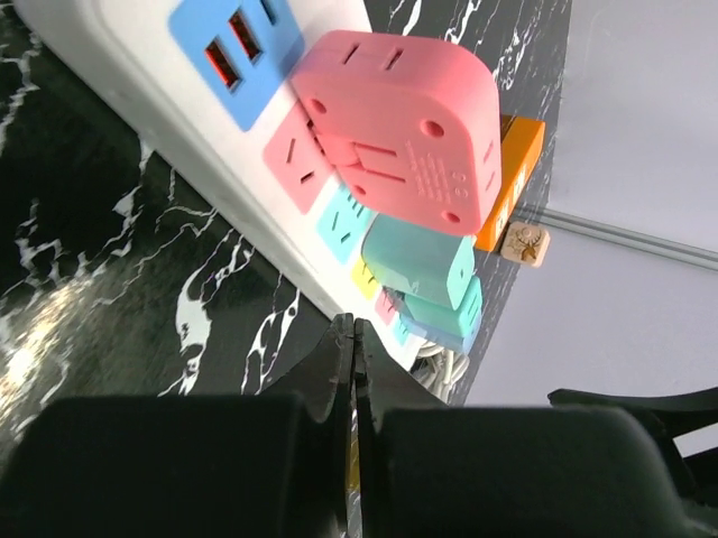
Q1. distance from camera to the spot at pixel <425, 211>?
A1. around 14.5 cm

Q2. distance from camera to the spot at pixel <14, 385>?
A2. around 11.7 cm

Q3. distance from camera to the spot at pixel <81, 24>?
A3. around 8.0 cm

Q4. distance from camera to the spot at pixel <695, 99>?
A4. around 57.6 cm

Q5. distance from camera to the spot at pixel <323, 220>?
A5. around 16.5 cm

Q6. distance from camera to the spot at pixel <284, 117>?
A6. around 12.8 cm

